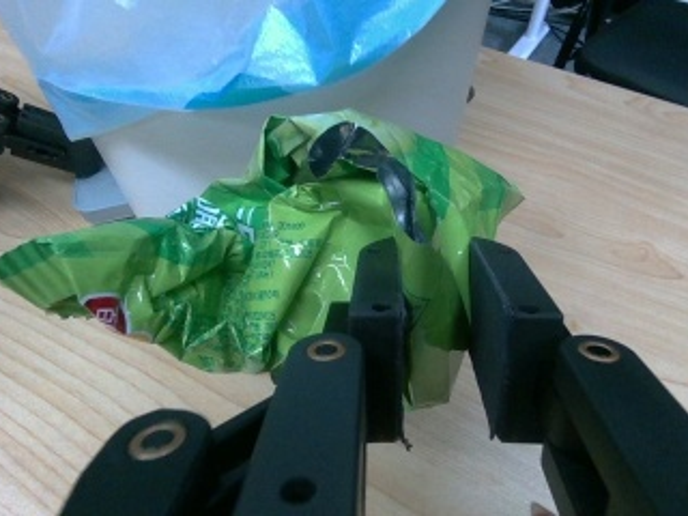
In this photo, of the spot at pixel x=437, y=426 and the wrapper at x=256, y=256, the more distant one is the spot at pixel x=437, y=426.
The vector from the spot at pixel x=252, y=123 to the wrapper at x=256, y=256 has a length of 8.8 cm.
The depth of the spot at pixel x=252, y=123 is 17.8 cm.
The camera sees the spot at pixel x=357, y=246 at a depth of 10.6 cm.
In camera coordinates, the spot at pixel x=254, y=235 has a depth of 11.1 cm.
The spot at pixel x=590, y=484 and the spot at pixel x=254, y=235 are 8.3 cm apart.
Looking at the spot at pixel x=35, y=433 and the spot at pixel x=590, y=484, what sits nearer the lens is the spot at pixel x=590, y=484.
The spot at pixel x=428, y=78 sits 19.4 cm from the camera.
